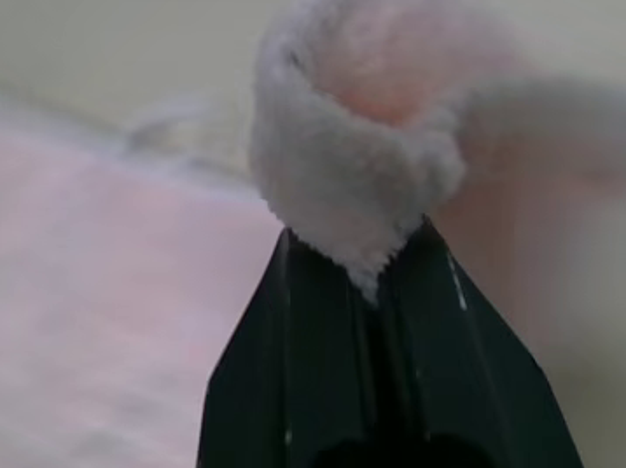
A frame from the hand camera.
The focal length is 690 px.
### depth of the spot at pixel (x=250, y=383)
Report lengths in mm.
Approx. 66 millimeters.

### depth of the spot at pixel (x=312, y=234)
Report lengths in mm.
Approx. 72 millimeters.

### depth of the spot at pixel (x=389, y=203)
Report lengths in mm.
Approx. 72 millimeters.

